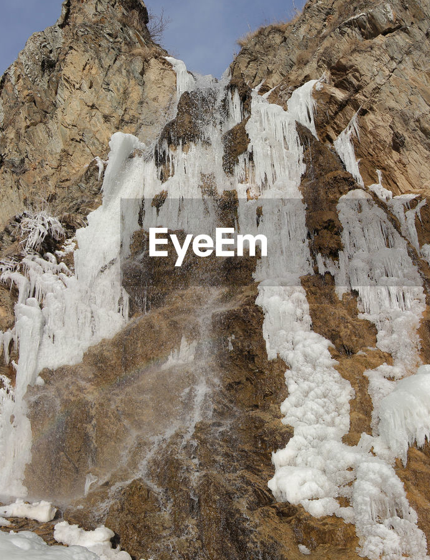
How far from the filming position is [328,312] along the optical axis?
39.8 ft

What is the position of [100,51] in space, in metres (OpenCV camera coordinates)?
(-4.69, -9.34, 20.92)

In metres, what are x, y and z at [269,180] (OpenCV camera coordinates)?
(1.64, -3.02, 15.80)

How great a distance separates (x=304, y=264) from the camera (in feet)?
45.0

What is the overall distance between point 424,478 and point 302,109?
12.4 meters

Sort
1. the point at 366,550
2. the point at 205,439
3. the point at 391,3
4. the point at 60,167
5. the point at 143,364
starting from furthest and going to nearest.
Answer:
1. the point at 60,167
2. the point at 391,3
3. the point at 143,364
4. the point at 205,439
5. the point at 366,550

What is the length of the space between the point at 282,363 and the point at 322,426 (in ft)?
6.06

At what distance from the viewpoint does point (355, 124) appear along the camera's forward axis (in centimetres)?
1624

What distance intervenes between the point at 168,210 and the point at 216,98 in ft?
17.0

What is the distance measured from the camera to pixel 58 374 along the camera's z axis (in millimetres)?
13157

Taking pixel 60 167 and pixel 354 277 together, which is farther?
pixel 60 167

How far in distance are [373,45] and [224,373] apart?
11.7m

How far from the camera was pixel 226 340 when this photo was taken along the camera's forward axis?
12.3 meters

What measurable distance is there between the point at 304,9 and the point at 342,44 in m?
6.65

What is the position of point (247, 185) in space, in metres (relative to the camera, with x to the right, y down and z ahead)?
(1.00, -2.91, 16.06)

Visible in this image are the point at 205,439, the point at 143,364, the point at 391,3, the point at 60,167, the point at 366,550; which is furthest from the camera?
the point at 60,167

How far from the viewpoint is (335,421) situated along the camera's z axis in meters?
10.2

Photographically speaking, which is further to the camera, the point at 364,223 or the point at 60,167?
the point at 60,167

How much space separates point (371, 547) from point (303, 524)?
107 centimetres

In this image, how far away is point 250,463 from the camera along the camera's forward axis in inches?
392

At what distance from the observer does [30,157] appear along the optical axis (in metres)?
21.2

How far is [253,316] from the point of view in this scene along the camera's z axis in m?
12.3

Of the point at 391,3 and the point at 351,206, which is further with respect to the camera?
the point at 391,3
